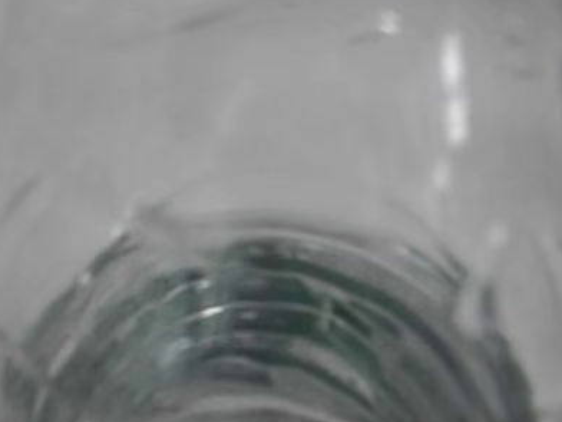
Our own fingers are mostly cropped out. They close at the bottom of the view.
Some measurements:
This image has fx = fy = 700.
The fingertips would draw level with the bottle at (287, 277) after a forward move of 88 millimetres.
The lateral offset of the bottle at (287, 277) from the gripper fingertips is 10 millimetres to the right.
